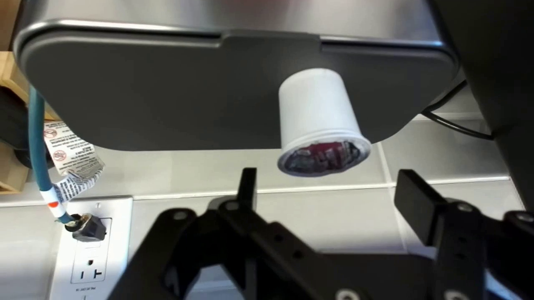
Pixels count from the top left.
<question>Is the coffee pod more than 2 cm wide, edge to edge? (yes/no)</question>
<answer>Yes</answer>
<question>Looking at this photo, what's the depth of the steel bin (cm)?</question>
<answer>Around 16.8 cm</answer>
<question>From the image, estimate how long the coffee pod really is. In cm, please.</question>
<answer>Around 5.8 cm</answer>
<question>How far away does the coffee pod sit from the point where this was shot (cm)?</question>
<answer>Around 14.8 cm</answer>
